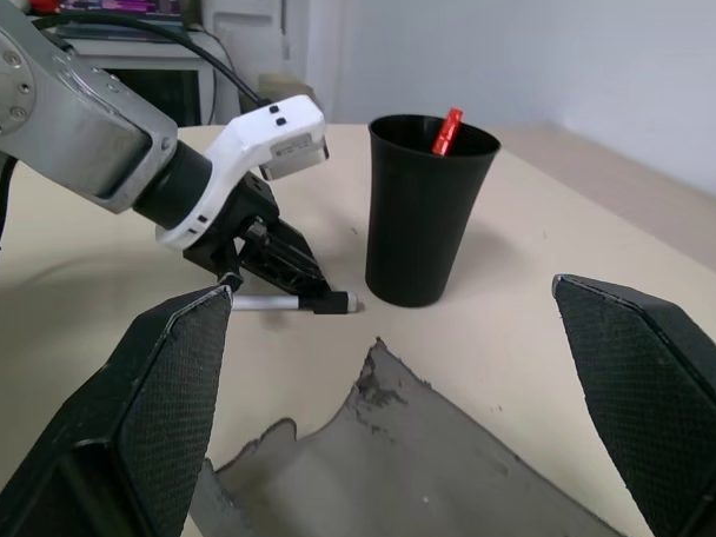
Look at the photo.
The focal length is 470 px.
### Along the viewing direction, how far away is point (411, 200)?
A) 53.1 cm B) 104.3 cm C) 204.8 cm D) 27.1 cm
D)

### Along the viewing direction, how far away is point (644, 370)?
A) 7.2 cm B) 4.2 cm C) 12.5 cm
A)

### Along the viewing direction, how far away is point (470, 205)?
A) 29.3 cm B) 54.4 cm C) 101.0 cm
A)

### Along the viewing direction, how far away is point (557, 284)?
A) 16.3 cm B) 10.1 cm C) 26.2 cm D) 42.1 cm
B)

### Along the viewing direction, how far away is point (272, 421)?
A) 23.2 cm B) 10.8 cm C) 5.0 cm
A)

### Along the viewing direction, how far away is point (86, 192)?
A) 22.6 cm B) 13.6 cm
A)

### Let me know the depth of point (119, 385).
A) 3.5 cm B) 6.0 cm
B)

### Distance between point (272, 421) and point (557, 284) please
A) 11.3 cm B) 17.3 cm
B)

